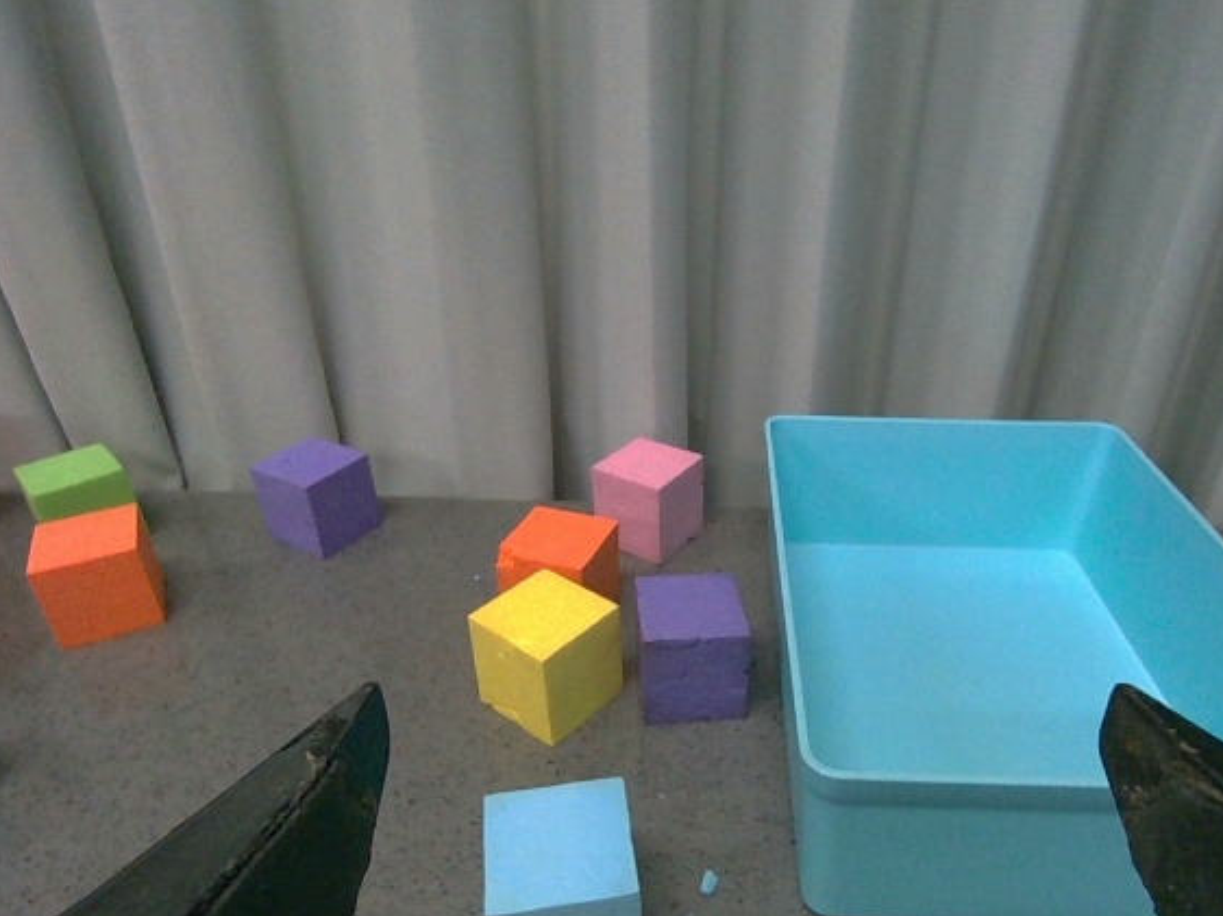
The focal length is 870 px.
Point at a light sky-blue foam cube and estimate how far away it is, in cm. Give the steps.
Location: (560, 851)
Edges: (486, 897), (637, 877)
Size in the image = √((637 - 486)² + (897 - 877)²) = 152 px
Real size ≈ 5.8 cm
Depth = focal length × real size / size in the image = 870 × 5.8 / 152 = 33.2 cm
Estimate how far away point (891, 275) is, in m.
0.66
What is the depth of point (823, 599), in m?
0.58
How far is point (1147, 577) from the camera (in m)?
0.52
